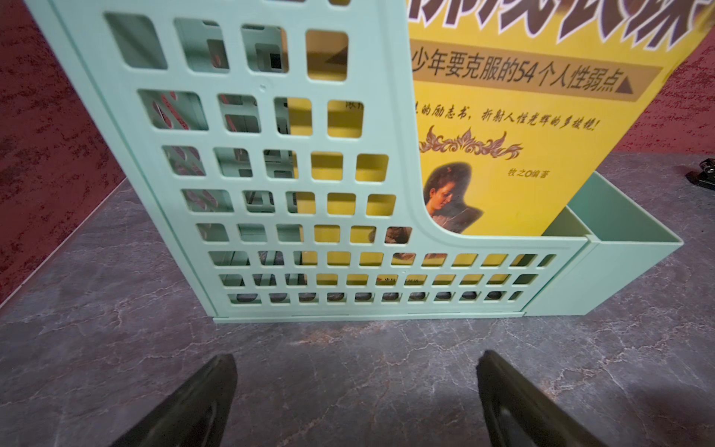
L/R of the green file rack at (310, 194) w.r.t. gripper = Left
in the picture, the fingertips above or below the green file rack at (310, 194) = Below
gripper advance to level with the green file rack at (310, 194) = 6 centimeters
